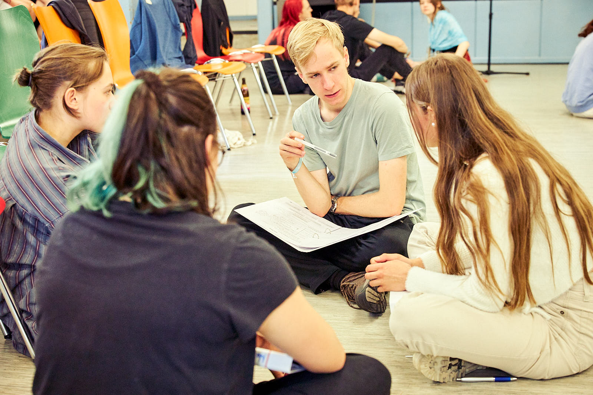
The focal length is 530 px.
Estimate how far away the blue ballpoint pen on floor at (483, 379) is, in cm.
134.8
